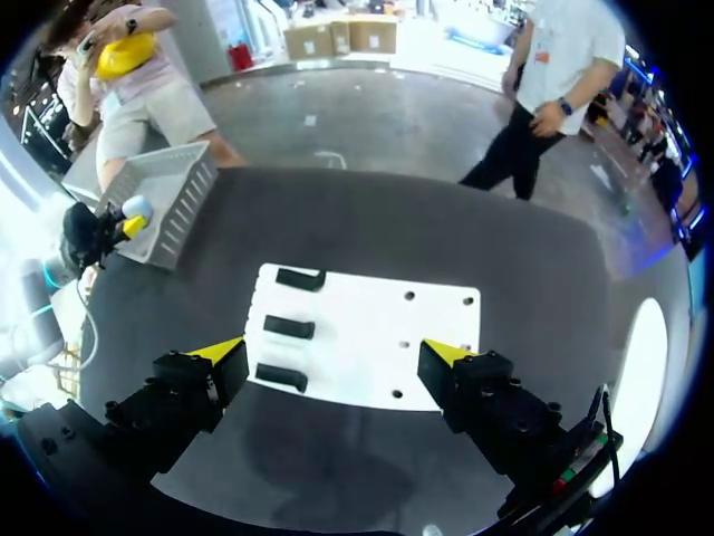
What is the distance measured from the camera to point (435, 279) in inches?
11.41

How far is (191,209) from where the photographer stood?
343mm

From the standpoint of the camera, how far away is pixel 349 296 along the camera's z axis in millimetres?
286

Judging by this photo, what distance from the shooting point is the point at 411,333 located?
0.262 meters

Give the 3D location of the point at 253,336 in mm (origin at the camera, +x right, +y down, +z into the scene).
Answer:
(-113, 97, 275)

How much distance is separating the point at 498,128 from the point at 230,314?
2.162m

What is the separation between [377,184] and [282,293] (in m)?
0.215

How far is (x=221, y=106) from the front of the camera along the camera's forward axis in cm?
192.5

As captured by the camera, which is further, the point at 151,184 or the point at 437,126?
the point at 437,126

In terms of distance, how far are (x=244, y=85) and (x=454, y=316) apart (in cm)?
314.1

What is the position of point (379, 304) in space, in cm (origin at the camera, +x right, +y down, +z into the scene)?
(4.5, 5.3, 27.9)

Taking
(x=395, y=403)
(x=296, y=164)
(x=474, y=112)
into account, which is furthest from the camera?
(x=474, y=112)

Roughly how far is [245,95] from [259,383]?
2.742 m

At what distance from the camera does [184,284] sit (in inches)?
12.26

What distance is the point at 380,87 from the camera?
1.735 m

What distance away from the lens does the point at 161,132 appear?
0.595 m

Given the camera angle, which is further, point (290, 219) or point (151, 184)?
point (151, 184)

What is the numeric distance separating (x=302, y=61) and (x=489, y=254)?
2997mm

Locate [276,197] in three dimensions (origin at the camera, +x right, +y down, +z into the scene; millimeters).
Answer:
(-107, -102, 360)

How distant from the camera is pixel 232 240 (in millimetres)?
335

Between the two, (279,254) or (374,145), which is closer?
(279,254)

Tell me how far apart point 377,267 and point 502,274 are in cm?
18.5

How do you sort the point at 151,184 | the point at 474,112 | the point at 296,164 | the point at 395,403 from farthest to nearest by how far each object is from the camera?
the point at 474,112 > the point at 296,164 > the point at 151,184 > the point at 395,403
